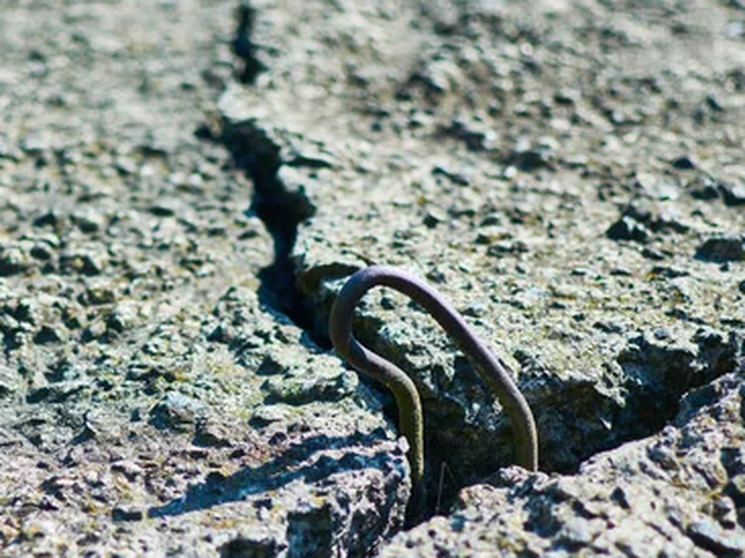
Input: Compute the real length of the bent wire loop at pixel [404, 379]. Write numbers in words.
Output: Four inches
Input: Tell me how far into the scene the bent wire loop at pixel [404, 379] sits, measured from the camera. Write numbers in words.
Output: Twenty-six inches
